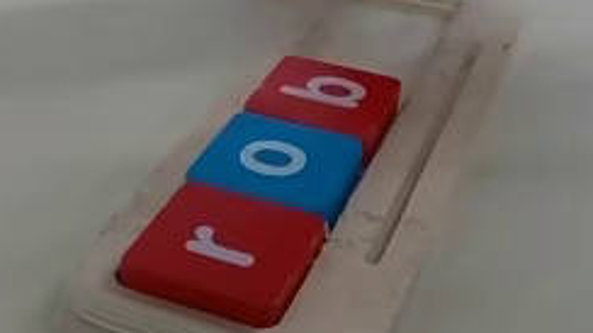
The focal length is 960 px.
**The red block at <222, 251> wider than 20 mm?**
yes

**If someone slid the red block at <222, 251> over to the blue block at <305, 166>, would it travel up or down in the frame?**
up

